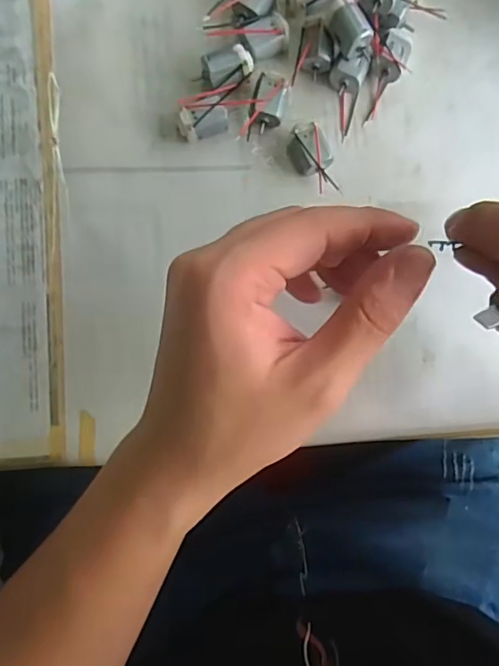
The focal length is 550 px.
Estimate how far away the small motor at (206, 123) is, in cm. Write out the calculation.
Opposite edges: (176, 123), (229, 123)
Physical size ≈ 3.0 cm
Size in pixels = 229 − 176 = 53 px
Depth = focal length × physical size ÷ size in pixels = 550 × 3.0 ÷ 53 = 31.1 cm
